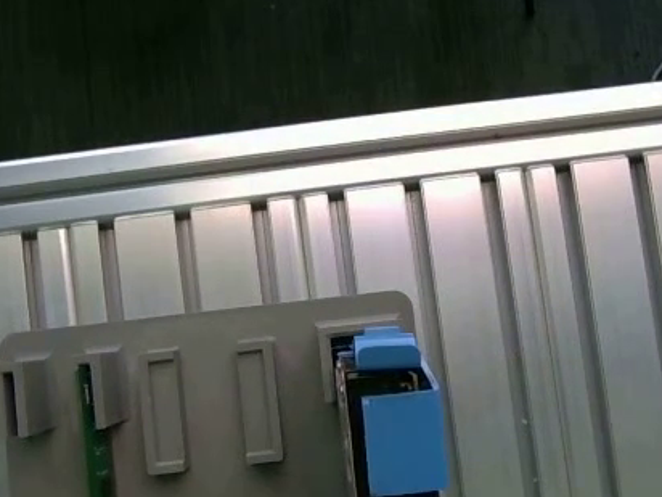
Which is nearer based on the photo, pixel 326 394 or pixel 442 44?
pixel 326 394

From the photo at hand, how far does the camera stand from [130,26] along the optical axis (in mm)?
1189

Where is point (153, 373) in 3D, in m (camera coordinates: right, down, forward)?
(-0.085, 0.060, 0.305)

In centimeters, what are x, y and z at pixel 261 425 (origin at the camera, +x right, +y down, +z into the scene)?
(-3.4, 8.5, 30.2)

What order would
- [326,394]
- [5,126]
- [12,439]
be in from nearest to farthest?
[326,394] < [12,439] < [5,126]

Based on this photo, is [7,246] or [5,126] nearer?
[7,246]

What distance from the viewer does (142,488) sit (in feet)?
1.003

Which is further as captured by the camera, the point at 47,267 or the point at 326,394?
the point at 47,267

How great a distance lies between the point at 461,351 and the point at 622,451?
9.7 cm

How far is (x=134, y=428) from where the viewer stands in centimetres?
30.9

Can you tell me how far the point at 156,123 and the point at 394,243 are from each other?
36.83 inches

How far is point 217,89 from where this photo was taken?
1.173 meters

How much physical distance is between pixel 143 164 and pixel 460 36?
98.0cm

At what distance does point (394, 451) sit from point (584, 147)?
232mm

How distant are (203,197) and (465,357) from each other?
0.157 m

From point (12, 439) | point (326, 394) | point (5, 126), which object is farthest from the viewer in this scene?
point (5, 126)

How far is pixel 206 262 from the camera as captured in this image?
0.326 metres

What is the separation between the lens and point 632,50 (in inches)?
46.57

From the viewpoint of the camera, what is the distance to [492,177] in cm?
33.3

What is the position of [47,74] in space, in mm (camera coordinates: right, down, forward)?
(-513, -313, 1183)

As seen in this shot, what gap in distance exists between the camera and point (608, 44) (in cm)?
118.5

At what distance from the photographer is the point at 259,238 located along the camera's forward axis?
33.0cm

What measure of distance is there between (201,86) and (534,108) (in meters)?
0.933
